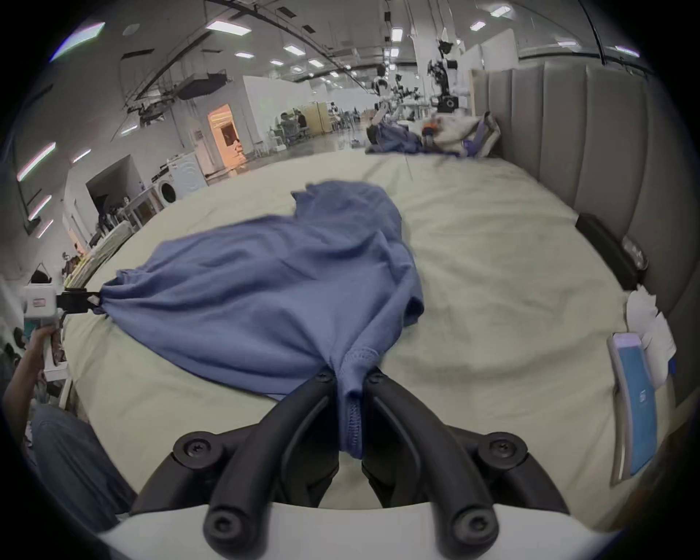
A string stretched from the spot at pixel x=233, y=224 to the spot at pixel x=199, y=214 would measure 32.9 cm.
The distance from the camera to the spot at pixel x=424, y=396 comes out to 12.7 cm.
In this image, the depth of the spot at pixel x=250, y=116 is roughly 474.8 cm.
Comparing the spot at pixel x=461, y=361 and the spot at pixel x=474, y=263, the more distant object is the spot at pixel x=474, y=263.
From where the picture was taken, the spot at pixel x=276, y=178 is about 62.4 cm away.
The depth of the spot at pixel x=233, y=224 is 37.4 cm.
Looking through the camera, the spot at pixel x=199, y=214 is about 54.7 cm away.
